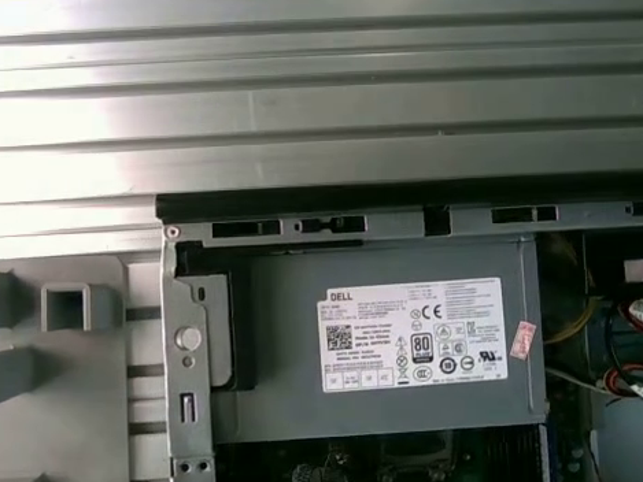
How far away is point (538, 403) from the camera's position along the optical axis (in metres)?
0.228

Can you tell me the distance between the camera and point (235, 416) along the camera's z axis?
0.217 metres

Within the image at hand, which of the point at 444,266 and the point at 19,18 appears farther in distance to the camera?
the point at 19,18

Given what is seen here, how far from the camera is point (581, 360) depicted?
38.2cm

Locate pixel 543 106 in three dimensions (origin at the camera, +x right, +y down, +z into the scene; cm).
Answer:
(16.0, -9.7, 40.7)

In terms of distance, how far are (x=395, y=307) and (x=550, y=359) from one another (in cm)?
20.0

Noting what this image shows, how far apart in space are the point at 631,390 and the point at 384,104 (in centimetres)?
24.8

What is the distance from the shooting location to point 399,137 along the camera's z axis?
39.7 centimetres

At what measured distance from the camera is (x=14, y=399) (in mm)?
351

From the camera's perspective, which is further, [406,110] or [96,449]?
[406,110]

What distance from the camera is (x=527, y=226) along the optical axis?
0.225 metres

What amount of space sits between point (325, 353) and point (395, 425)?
0.041m

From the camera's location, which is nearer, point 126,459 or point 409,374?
point 409,374

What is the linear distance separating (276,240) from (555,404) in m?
0.256

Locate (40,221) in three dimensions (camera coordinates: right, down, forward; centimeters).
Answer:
(-19.8, -1.4, 37.1)

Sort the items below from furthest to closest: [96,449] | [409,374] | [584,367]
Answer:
[584,367]
[96,449]
[409,374]

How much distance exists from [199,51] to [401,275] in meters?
0.252

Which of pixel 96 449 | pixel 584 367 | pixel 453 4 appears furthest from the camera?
pixel 453 4

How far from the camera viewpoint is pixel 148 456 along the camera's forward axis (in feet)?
1.185

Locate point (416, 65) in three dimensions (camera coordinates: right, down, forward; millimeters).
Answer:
(67, -126, 402)

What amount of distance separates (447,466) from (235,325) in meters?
0.223

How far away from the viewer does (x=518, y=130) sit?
404 millimetres

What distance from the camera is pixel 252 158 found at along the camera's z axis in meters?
0.387
